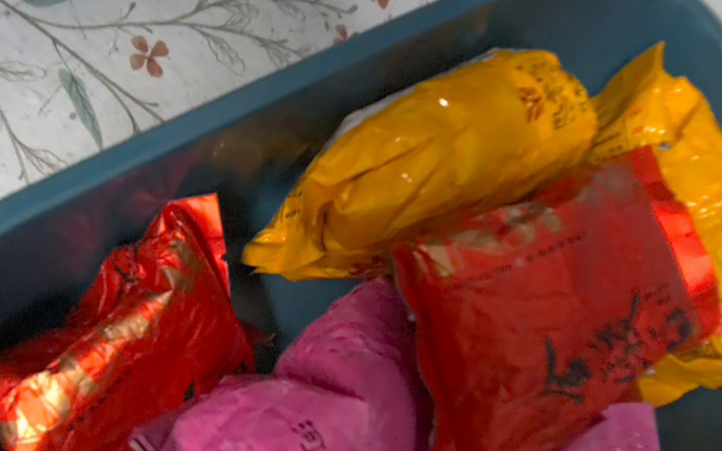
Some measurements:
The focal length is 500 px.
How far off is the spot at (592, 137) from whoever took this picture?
0.156m.
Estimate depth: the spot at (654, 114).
0.169m.
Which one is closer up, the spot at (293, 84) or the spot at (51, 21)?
The spot at (293, 84).
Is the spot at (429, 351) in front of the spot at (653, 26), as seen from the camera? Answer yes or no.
Yes.
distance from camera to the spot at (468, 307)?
0.112m.
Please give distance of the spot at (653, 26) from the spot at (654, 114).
0.026m.
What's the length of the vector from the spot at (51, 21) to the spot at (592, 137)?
0.165m.
